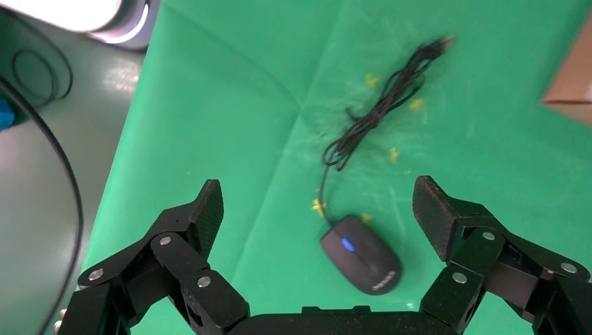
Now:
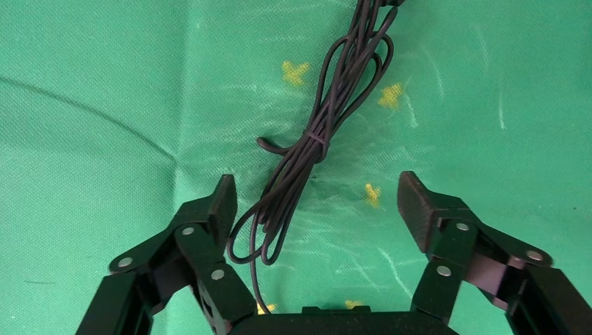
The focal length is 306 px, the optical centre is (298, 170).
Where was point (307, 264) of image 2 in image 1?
[349, 185]
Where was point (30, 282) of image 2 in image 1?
[205, 156]
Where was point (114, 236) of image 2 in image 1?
[256, 142]
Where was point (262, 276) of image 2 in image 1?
[325, 184]
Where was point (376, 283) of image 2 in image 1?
[383, 207]
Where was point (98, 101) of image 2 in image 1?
[272, 70]
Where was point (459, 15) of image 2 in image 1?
[461, 70]
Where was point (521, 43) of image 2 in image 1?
[490, 93]
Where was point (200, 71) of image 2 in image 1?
[326, 68]
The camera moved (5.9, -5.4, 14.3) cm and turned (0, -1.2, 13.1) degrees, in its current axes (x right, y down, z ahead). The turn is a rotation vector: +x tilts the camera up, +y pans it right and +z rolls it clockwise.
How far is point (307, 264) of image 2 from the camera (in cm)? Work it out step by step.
Same point in image 1: (349, 185)
Lens distortion: small
Without the rotation = (349, 185) rotated by (0, 1.2, -13.1) degrees = (358, 172)
Disparity in y = 172 − 264 = -92 px
Pixels from centre = 172 − 170 = 2 px
Depth = (focal length × move down − pixels from centre × move ahead) ÷ disparity = (306 × (-5.4) − 2 × 14.3) ÷ (-92) = (-1652.4 − 28.6) ÷ (-92) = -1681 ÷ (-92) = 18.3 cm
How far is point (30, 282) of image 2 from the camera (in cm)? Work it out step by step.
Same point in image 1: (205, 156)
Lens distortion: small
Without the rotation = (205, 156) rotated by (0, 1.2, -13.1) degrees = (211, 177)
Disparity in x = 211 − 30 = 181 px
Pixels from centre = 211 − 298 = -87 px
Depth = (focal length × move right − pixels from centre × move ahead) ÷ disparity = (306 × 5.9 − (-87) × 14.3) ÷ 181 = (1805.4 − (-1244.1)) ÷ 181 = 3049.5 ÷ 181 = 16.8 cm
